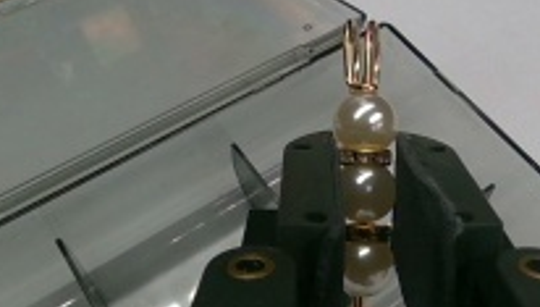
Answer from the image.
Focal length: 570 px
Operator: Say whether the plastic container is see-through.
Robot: Yes, it's clear.
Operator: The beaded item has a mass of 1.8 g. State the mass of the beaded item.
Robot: The beaded item has a mass of 1.8 g.
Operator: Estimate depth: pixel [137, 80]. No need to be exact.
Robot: 20 cm
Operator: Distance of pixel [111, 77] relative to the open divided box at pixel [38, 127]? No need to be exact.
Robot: 3 cm
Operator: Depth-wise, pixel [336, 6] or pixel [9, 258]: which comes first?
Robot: pixel [9, 258]
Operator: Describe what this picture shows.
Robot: Dark gripper jaws hold a stack of pearly beads with gold-coloured parts above a clear plastic container with dividers.
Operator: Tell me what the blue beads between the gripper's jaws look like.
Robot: The beads aren't blue; they are shiny, pearly cream ones.
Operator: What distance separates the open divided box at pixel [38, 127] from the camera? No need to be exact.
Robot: 19 cm
